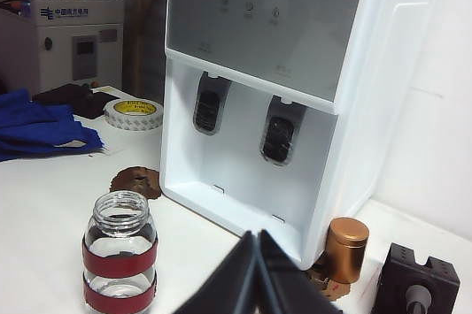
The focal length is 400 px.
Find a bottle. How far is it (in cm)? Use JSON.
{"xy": [120, 237], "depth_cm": 33.5}
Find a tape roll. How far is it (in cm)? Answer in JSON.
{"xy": [128, 114], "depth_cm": 77.4}
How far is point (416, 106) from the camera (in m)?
0.60
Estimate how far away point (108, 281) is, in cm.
34.6
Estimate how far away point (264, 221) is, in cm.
52.0
